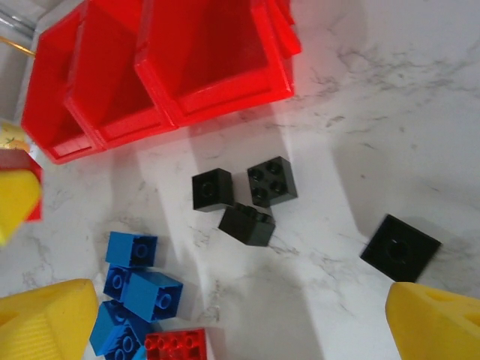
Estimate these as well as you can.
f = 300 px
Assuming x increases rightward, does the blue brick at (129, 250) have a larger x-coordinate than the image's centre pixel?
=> no
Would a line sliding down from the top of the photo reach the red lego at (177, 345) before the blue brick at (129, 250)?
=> no
